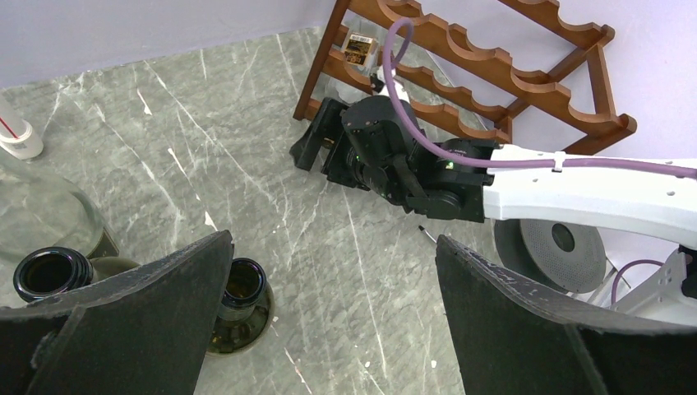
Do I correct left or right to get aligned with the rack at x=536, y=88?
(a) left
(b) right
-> (b)
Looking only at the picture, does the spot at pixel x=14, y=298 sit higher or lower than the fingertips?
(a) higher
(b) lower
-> (b)
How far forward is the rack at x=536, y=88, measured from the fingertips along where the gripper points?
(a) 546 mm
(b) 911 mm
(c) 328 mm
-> (c)
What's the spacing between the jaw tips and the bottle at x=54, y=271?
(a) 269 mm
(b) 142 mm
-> (b)
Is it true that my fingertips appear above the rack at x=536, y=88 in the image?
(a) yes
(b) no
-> (b)
